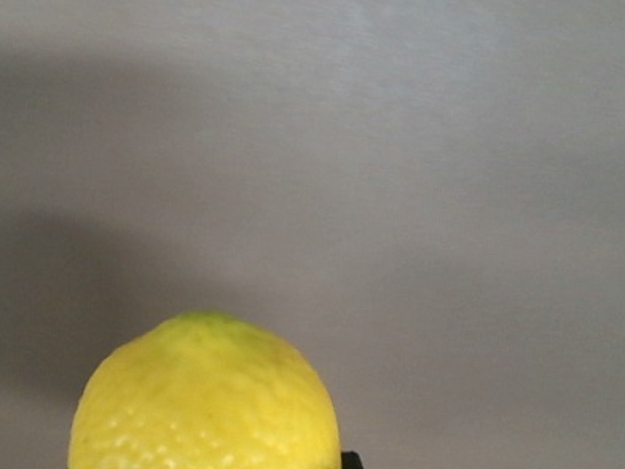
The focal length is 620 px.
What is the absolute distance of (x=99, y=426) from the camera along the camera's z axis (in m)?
0.110

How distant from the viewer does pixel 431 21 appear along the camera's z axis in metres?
0.242

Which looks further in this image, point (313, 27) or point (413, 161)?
point (413, 161)

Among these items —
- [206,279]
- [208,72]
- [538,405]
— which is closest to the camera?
[208,72]

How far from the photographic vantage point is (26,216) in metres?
0.233

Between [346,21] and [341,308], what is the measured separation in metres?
0.116

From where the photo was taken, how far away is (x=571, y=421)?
0.302 metres

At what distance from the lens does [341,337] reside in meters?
0.270

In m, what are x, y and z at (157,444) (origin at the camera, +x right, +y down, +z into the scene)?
(-0.027, 0.036, 0.104)

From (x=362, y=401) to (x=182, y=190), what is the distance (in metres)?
0.124

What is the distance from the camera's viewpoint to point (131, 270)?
0.807 ft

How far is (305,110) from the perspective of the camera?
0.794ft

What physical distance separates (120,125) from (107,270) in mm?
59

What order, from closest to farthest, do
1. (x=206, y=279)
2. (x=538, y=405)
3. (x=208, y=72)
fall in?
(x=208, y=72), (x=206, y=279), (x=538, y=405)

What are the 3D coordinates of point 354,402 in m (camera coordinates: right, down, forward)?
(0.019, 0.076, 0.279)

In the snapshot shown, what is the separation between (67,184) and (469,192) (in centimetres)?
16.2

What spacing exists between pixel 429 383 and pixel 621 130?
0.441ft

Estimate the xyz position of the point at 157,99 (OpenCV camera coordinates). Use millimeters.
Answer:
(-59, -51, 231)

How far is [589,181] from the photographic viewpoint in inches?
10.65

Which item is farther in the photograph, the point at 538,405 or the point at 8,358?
the point at 538,405

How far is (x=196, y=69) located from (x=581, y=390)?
0.744 feet

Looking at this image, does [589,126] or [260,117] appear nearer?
[260,117]

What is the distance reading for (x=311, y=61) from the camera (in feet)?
0.780
